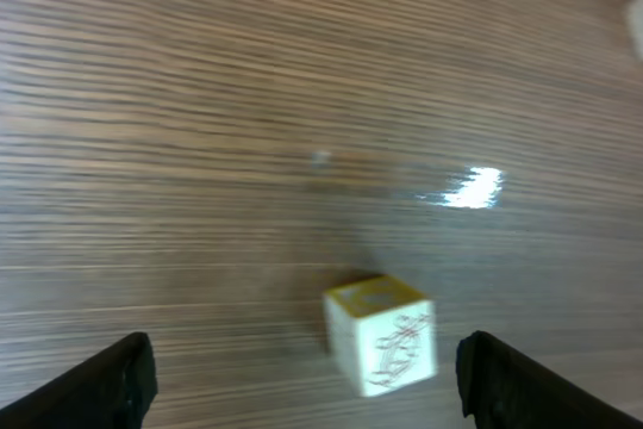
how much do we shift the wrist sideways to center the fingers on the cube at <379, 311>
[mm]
It comes to 23 mm right.

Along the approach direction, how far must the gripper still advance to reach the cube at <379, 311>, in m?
The cube at <379, 311>: 0.032 m.

